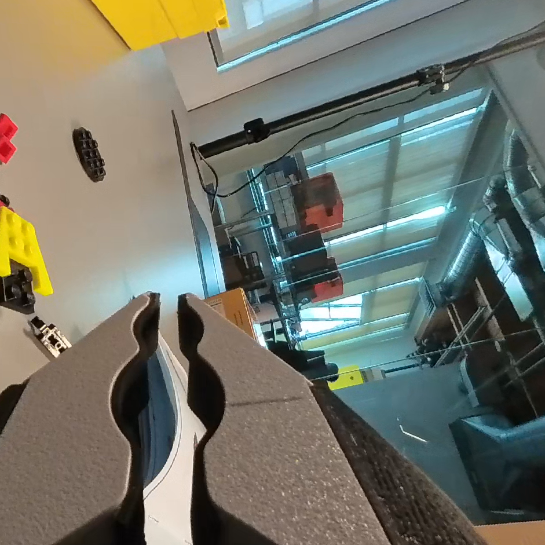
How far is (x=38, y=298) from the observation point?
0.171m

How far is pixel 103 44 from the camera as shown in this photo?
1.310 feet

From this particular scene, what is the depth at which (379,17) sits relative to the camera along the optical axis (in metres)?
3.574

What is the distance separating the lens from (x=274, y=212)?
153.07 inches

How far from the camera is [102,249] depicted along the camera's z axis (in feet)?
0.853

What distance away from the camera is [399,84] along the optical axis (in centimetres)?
92.1

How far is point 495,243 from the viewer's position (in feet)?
15.902
